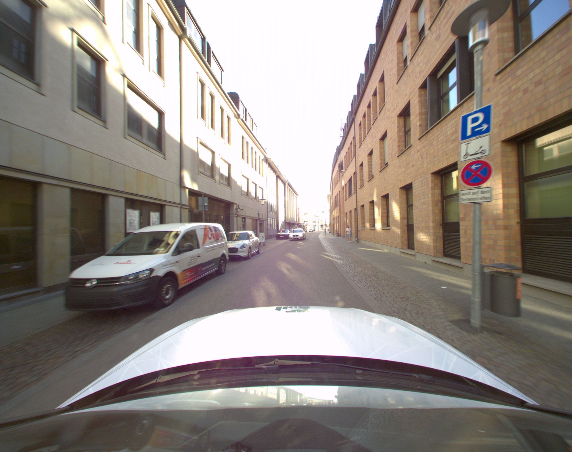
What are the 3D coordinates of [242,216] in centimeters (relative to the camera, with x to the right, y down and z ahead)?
(-471, -82, 2119)

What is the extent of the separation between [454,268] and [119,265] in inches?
358

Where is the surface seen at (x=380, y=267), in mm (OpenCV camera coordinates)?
(3398, 1594, 8032)

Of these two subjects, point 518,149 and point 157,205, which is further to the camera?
point 157,205

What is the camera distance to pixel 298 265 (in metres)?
8.45

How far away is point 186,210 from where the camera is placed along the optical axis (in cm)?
1196

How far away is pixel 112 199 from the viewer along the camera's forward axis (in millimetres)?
7241

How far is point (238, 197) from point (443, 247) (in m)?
16.8

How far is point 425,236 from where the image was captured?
8.70 metres

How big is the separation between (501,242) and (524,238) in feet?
1.35

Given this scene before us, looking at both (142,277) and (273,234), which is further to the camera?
(273,234)

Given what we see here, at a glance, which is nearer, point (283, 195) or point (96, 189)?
point (96, 189)

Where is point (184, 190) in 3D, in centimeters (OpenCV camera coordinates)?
(-583, -188, 1180)

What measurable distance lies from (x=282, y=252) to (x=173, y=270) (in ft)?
28.5

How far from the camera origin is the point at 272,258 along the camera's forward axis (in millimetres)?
10293

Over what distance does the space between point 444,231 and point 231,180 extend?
15.6 m

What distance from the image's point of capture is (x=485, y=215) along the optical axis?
568 cm

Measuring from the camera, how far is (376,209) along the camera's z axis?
14.7 metres

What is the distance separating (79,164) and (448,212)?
12.3 m

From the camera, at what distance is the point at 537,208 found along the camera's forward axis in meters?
5.01

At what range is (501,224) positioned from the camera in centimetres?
522

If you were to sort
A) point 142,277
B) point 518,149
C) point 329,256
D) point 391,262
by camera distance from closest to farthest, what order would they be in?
point 142,277 < point 518,149 < point 391,262 < point 329,256

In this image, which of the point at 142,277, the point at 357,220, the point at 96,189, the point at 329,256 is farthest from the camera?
the point at 357,220
